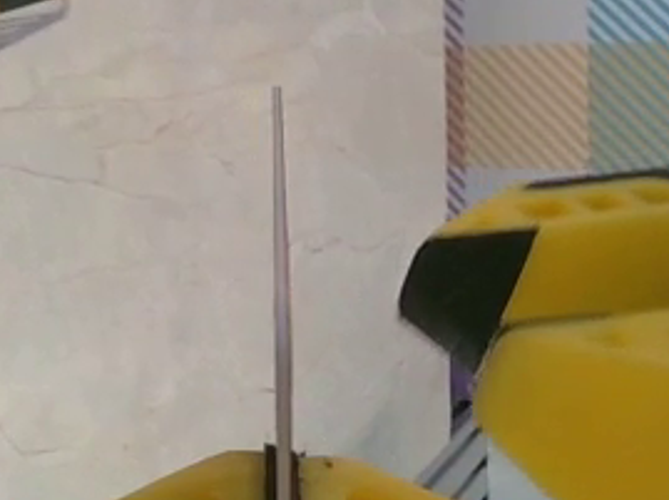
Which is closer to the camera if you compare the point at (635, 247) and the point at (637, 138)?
The point at (635, 247).
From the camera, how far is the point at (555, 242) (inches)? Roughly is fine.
7 inches.
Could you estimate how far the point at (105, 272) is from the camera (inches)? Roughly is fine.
14 inches.
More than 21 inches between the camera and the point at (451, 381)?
Yes.
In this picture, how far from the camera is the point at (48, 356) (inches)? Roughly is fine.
13 inches.
